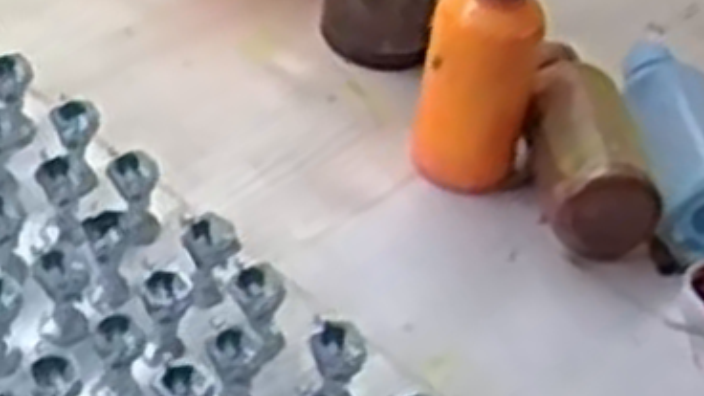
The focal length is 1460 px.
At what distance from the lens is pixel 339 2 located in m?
0.551

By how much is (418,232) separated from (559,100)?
0.230 ft

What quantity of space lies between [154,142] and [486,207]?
119mm

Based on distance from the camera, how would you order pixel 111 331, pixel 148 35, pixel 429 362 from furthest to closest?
pixel 148 35 > pixel 429 362 > pixel 111 331

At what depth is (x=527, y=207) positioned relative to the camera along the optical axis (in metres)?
0.510

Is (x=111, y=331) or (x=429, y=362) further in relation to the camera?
(x=429, y=362)

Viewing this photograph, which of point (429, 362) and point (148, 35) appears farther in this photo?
point (148, 35)

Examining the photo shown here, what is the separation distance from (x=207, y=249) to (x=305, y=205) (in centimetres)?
7.9

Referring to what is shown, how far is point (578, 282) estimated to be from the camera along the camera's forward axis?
491mm

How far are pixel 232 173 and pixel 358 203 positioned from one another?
0.046 meters

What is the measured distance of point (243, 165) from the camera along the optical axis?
1.689 ft

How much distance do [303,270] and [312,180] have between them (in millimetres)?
46

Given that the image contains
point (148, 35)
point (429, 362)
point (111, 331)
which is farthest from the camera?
point (148, 35)

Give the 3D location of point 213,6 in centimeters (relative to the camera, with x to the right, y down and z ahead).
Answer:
(-5.6, -7.8, 58.6)

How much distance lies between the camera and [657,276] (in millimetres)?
491

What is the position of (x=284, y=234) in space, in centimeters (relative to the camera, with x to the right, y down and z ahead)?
(-2.3, 1.2, 49.0)

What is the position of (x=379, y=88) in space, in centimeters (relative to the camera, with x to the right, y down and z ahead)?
(1.0, -4.1, 54.8)

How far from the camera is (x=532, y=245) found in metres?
0.499

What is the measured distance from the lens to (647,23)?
2.007ft

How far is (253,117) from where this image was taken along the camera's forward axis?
53.7 centimetres

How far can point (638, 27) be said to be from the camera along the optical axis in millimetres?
611

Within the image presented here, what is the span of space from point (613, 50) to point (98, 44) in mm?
211
